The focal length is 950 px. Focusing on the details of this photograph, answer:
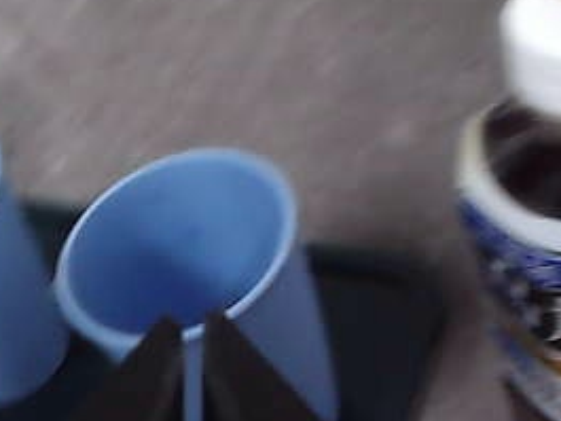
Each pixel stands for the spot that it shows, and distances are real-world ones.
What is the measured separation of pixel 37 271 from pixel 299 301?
0.410 ft

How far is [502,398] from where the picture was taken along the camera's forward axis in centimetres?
37.2

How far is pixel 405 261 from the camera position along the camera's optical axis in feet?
1.368

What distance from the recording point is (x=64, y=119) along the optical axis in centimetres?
55.4

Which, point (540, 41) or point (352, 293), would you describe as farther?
point (352, 293)

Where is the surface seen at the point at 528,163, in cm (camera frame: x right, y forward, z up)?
(5.1, 20.3, 1.0)

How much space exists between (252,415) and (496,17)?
1.490 ft

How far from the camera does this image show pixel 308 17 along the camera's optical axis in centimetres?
55.9

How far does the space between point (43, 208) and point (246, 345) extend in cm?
40.7

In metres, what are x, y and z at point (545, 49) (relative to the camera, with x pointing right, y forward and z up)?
(0.050, 0.184, 0.031)

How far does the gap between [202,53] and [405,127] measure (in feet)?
0.483

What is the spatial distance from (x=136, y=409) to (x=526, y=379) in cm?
16.7

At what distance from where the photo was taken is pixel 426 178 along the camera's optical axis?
45.3 centimetres

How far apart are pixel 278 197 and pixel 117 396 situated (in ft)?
0.729

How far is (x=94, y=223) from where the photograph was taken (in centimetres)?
33.4

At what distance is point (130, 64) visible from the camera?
573mm

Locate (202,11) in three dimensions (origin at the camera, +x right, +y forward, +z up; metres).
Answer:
(-0.049, 0.593, 0.126)

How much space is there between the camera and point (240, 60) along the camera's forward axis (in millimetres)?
549

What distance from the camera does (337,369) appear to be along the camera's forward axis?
395 millimetres
